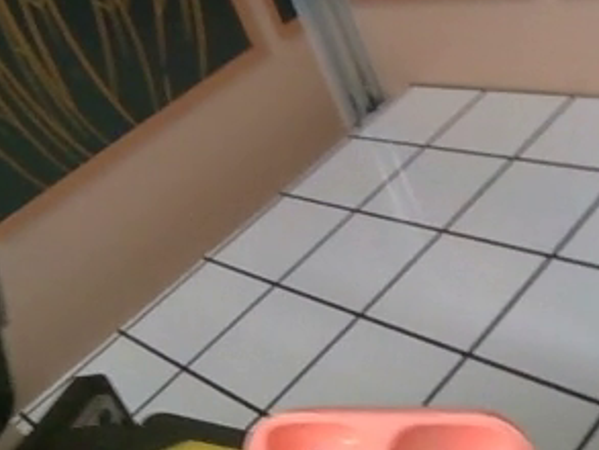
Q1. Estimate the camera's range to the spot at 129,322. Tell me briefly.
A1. I'd estimate 28 inches.

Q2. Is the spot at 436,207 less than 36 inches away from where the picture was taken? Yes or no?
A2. Yes

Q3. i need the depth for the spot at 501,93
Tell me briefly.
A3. Its depth is about 30 inches.

